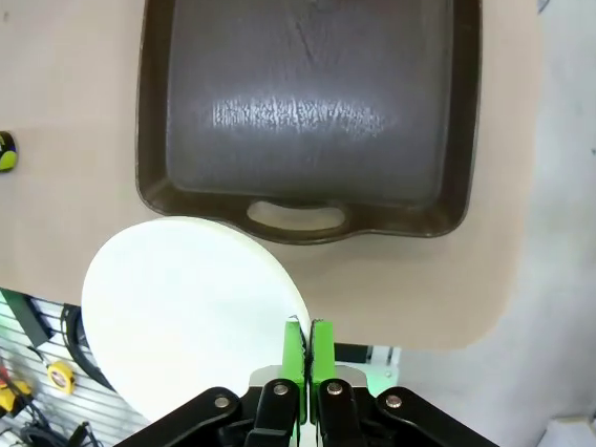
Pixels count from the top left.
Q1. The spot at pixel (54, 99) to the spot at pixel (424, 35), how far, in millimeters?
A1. It comes to 371 millimeters.

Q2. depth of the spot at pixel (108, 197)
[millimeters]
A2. 354 millimeters.

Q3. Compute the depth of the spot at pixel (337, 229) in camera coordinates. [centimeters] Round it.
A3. Close to 31 centimeters.

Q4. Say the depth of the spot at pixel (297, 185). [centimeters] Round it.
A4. Somewhere near 33 centimeters.

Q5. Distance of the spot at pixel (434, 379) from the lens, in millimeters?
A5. The depth is 1390 millimeters.

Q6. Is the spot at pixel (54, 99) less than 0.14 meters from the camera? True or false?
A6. False

